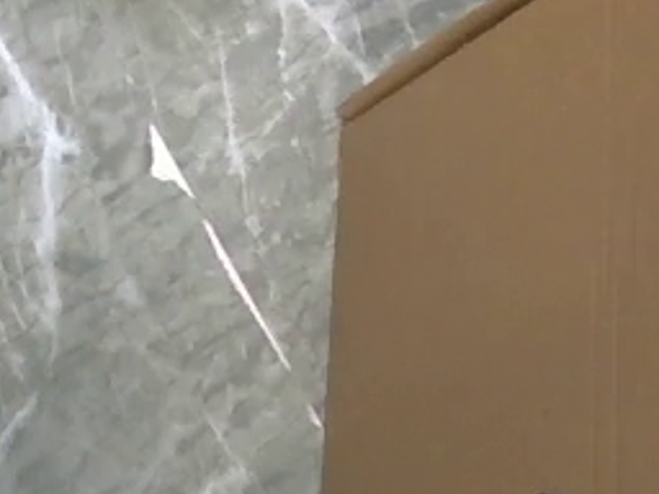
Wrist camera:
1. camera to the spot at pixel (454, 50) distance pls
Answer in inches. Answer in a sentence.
The spot at pixel (454, 50) is at a depth of 13.1 inches.
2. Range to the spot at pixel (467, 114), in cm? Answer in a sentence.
The depth of the spot at pixel (467, 114) is 31.8 centimetres.
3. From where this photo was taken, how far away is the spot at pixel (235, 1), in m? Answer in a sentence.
In this image, the depth of the spot at pixel (235, 1) is roughly 0.390 metres.
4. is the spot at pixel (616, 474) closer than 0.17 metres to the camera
No
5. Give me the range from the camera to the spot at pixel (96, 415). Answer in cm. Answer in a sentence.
From the viewpoint of this photo, the spot at pixel (96, 415) is 33.2 centimetres away.
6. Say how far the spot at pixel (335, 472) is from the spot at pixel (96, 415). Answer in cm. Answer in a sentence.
The distance of the spot at pixel (335, 472) from the spot at pixel (96, 415) is about 8.8 centimetres.
